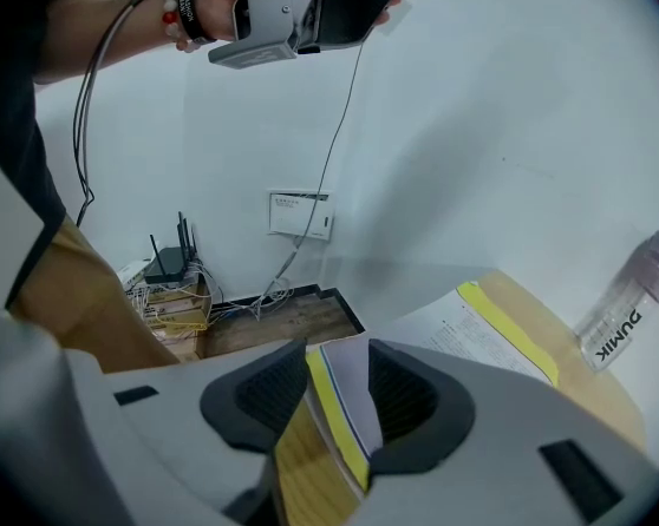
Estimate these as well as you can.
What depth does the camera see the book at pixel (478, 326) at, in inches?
6.8
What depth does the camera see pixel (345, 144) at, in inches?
28.2
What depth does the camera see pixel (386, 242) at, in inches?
28.1
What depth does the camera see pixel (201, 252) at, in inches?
30.0
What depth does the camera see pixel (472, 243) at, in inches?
15.9
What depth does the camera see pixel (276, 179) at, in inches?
28.4
